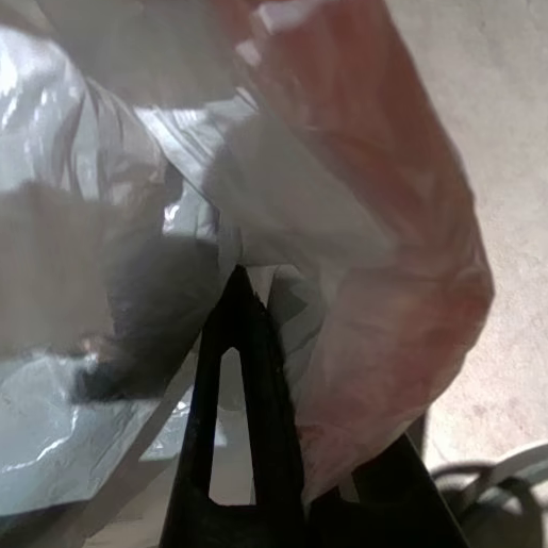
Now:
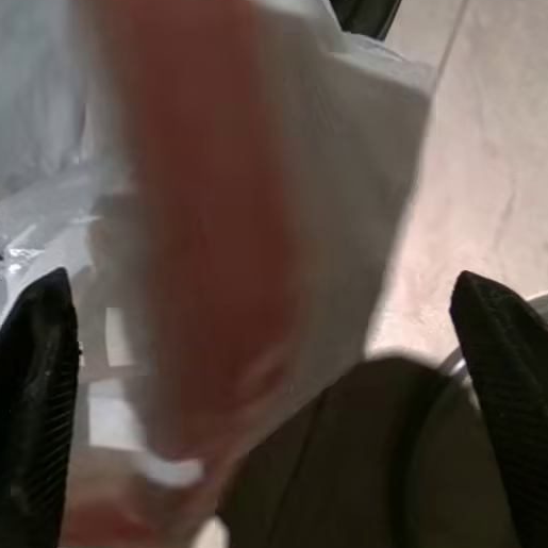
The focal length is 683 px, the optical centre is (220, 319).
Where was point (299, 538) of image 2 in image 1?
out of view
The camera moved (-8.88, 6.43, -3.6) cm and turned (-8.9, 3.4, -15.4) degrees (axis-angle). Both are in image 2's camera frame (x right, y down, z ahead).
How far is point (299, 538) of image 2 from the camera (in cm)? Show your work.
In image 1: out of view, so can't triangulate
Estimated depth: about 41.2 cm
